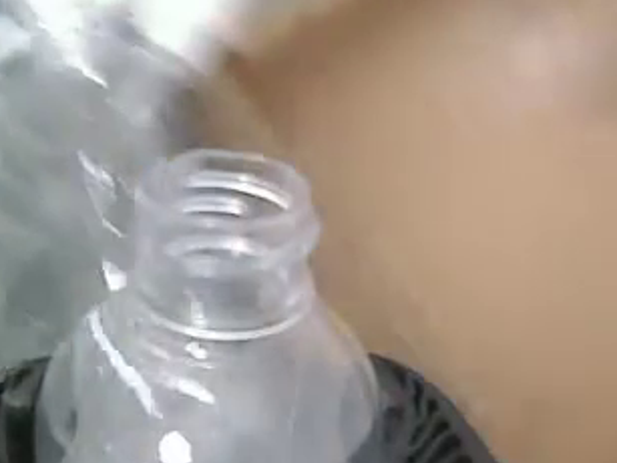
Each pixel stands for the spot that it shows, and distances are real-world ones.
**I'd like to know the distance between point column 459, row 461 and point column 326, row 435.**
Roughly 0.7 inches.

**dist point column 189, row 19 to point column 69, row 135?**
Roughly 2.1 inches.

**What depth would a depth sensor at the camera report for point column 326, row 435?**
Roughly 4.6 inches.

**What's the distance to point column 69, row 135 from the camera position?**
Roughly 9.9 inches.

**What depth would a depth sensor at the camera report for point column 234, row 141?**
Roughly 10.6 inches.

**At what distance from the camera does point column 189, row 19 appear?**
Roughly 10.7 inches.

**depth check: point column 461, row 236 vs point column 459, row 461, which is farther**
Point column 461, row 236.

